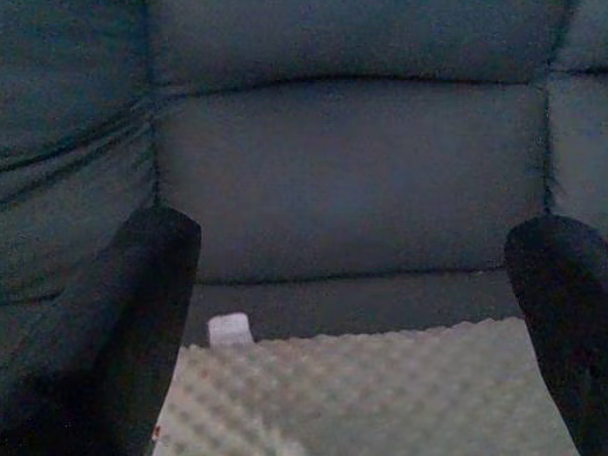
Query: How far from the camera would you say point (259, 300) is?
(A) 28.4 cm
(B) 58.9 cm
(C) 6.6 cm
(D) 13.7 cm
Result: (B) 58.9 cm
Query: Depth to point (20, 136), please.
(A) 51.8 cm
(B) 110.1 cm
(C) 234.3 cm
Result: (A) 51.8 cm
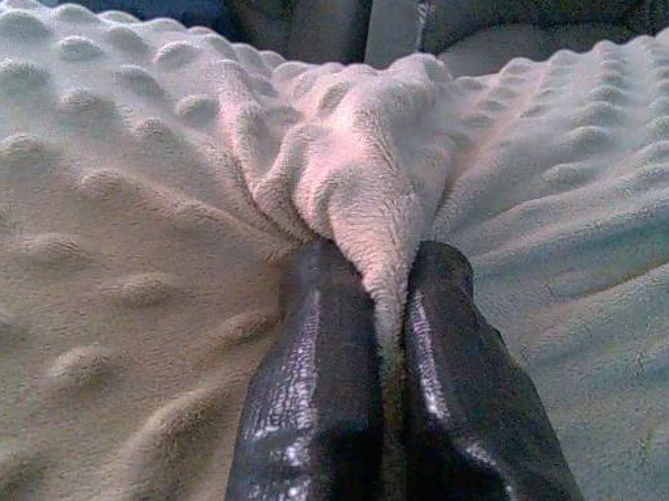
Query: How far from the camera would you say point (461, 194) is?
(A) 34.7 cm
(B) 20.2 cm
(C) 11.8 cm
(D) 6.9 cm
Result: (C) 11.8 cm
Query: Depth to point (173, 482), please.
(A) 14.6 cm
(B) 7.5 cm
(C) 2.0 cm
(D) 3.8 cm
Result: (B) 7.5 cm
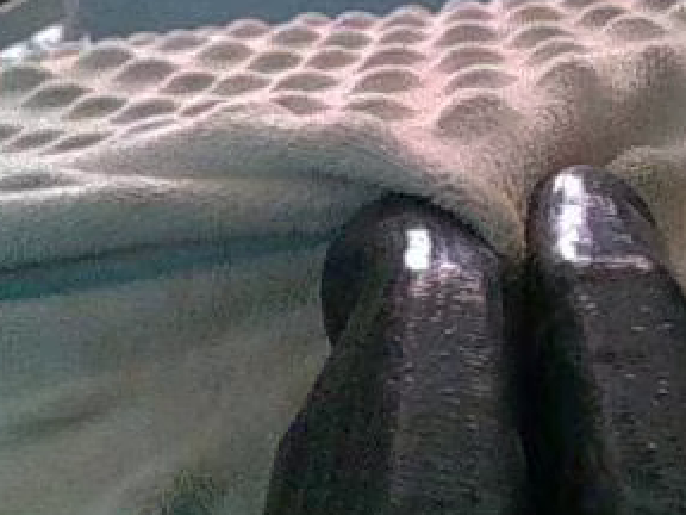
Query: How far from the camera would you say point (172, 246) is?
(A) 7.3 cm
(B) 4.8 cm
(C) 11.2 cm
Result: (C) 11.2 cm
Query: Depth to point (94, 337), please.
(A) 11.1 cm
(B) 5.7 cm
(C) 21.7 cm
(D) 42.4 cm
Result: (A) 11.1 cm
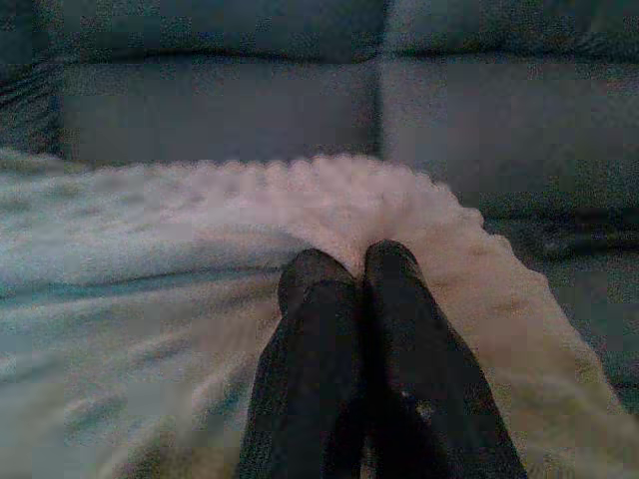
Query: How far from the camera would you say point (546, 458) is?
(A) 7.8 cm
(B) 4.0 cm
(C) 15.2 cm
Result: (A) 7.8 cm
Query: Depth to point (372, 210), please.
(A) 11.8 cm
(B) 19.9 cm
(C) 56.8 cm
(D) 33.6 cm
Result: (A) 11.8 cm
